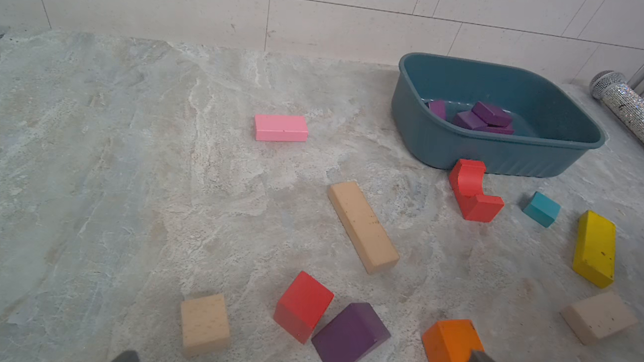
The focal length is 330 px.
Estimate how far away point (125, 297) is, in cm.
24.0
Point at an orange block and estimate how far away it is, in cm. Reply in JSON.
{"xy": [452, 337], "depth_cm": 23.8}
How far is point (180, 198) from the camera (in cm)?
30.5
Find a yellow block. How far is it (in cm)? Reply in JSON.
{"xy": [594, 263], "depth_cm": 32.5}
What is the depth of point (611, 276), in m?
0.320
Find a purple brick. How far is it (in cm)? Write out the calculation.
Pixel: (355, 331)
Edge pixels: (320, 357), (376, 315)
Apparent size = sqrt((376 - 320)^2 + (357 - 315)^2) = 70 px
True size ≈ 4.8 cm
Depth = focal length * true size / apparent size = 330 * 4.8 / 70 = 22.6 cm
